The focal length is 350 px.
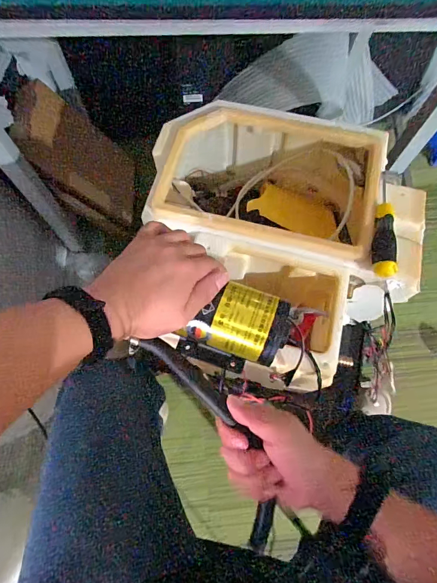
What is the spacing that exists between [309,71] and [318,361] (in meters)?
0.92

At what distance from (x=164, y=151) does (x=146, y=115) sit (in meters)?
0.79

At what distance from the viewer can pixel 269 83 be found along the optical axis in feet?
3.41

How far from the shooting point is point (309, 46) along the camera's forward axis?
95.2cm

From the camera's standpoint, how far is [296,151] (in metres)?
0.61

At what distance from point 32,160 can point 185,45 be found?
0.58 metres

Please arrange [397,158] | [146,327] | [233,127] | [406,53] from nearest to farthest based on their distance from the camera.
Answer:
[146,327] < [233,127] < [397,158] < [406,53]

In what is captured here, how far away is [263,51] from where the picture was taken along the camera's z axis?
1.00 metres

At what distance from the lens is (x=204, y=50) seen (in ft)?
3.44

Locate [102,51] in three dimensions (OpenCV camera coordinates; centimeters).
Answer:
(-35.1, -72.2, 105.3)

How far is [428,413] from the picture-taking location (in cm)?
123.7

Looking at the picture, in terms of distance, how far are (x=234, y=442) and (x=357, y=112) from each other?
48.56 inches

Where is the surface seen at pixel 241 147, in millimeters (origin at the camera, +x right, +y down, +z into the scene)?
(42, -264, 642)

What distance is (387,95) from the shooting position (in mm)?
1186

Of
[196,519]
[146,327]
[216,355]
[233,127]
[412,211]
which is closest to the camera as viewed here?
[146,327]

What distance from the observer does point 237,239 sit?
462 millimetres

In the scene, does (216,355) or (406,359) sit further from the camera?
(406,359)

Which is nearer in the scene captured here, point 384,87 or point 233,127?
point 233,127

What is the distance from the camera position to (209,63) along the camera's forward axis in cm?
106.8

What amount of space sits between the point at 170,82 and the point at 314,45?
17.72 inches

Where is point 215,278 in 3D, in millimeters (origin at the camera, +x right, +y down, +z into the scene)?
(-3, -13, 343)

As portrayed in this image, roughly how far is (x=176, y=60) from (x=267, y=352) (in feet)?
3.56

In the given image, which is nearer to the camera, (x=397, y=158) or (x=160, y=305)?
(x=160, y=305)
